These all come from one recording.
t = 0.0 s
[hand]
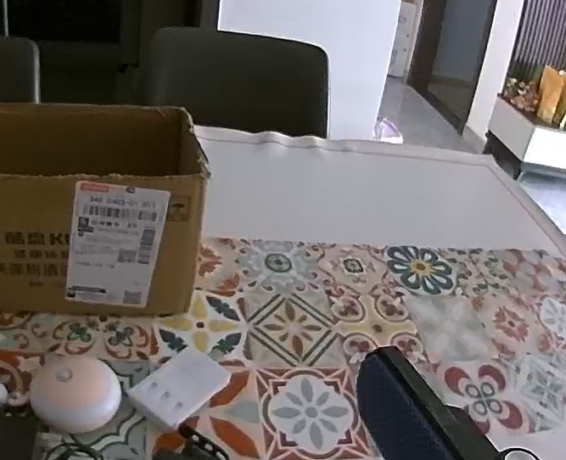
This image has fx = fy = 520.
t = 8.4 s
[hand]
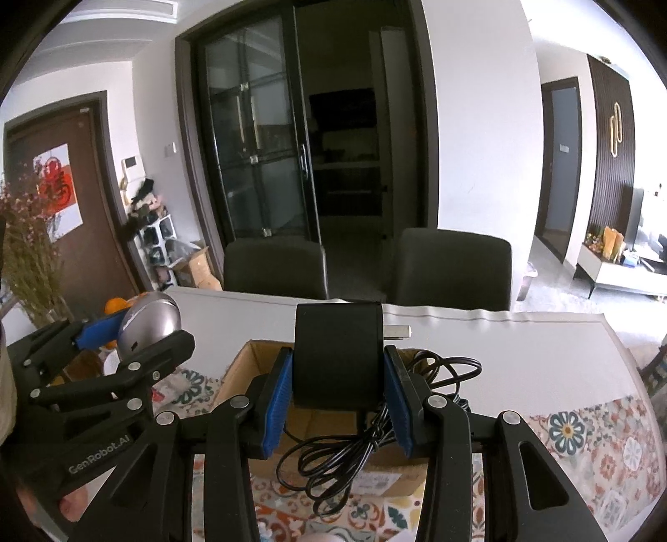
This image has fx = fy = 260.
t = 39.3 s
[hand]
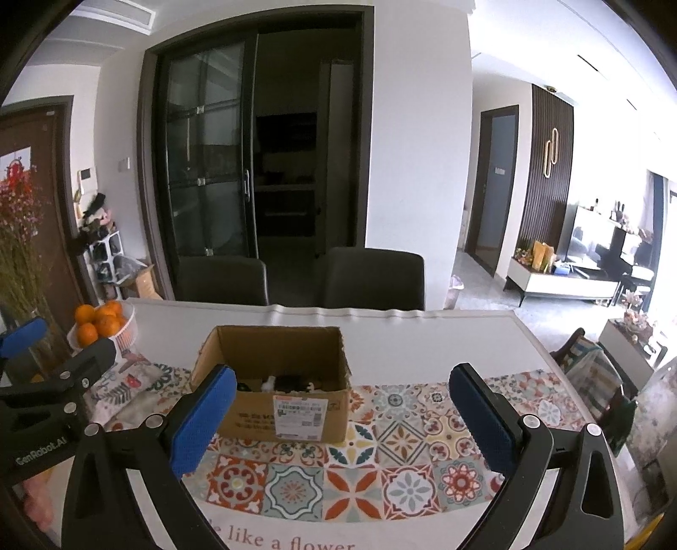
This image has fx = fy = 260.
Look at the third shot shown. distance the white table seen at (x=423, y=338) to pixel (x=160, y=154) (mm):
1955
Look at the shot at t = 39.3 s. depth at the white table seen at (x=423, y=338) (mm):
675
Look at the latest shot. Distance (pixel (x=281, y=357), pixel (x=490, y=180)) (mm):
3896
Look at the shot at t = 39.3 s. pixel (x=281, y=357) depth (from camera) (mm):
482
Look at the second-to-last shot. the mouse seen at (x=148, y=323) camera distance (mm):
122
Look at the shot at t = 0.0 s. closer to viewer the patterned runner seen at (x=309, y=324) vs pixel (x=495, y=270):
patterned runner seen at (x=309, y=324)
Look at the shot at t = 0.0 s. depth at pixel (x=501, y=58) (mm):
2755
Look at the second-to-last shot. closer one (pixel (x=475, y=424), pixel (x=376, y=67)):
pixel (x=475, y=424)
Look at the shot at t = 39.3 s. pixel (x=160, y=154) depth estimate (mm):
1317
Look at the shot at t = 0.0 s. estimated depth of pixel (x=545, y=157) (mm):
2565
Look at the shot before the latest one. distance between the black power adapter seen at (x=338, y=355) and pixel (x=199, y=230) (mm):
1950
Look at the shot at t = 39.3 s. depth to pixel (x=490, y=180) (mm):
3111
